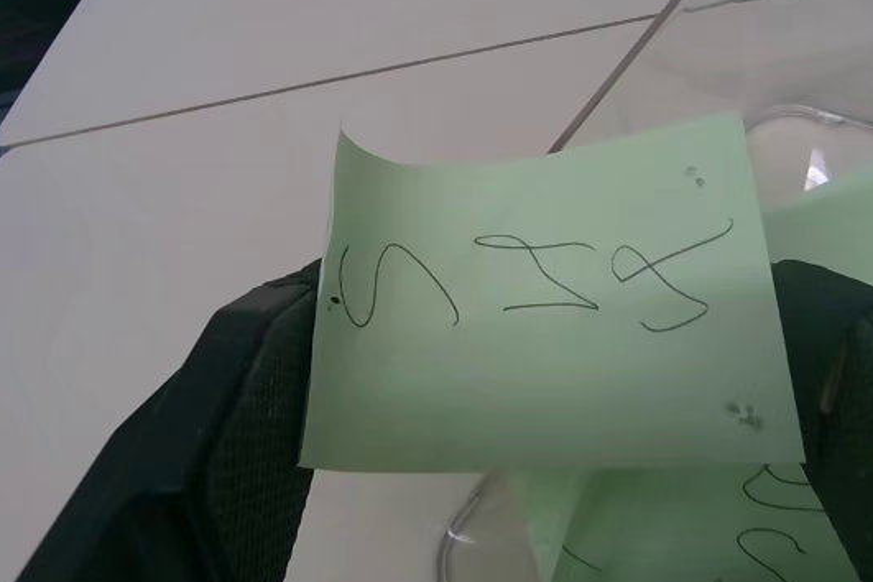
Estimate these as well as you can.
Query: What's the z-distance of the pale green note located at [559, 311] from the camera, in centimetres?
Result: 8.7
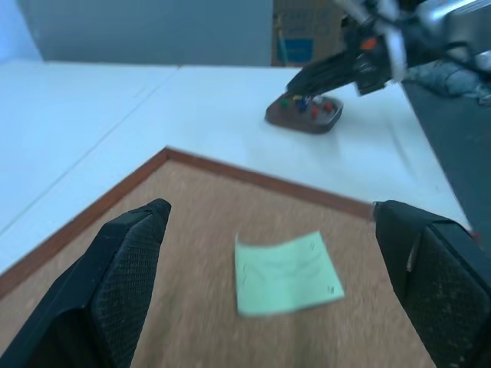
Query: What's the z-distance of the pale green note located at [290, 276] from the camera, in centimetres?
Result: 20.0
